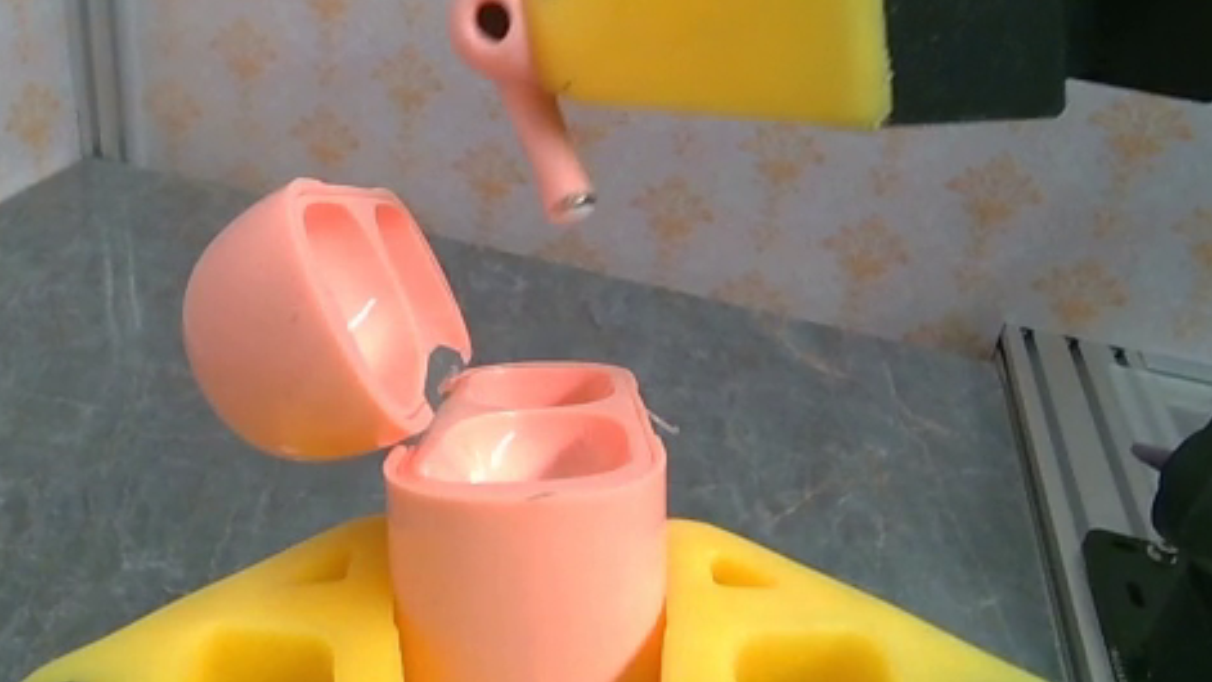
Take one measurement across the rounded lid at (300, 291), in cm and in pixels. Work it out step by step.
Actual size ≈ 1.9 cm
Endpoints: (253, 206), (387, 447)
Apparent size = √((387 - 253)² + (447 - 206)²) = 276 px
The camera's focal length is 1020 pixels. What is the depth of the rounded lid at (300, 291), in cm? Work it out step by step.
Depth = focal length · actual size / apparent size = 1020 · 1.9 / 276 = 7.0 cm
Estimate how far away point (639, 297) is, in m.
0.700
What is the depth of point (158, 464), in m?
0.507
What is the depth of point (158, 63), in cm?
83.6
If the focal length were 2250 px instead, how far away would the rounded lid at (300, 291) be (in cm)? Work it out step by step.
Depth = focal length · actual size / apparent size = 2250 · 1.9 / 276 = 15.5 cm
